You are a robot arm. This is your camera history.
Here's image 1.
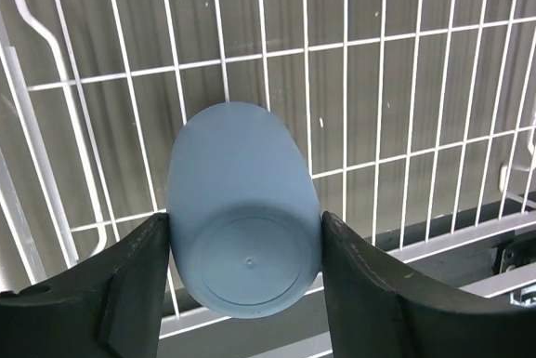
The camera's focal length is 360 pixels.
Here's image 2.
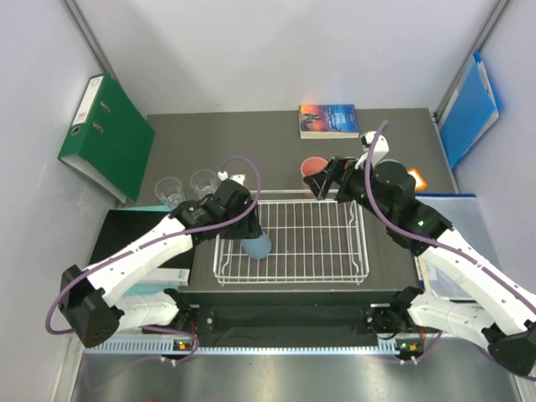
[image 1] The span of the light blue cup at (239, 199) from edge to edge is 5.6 centimeters.
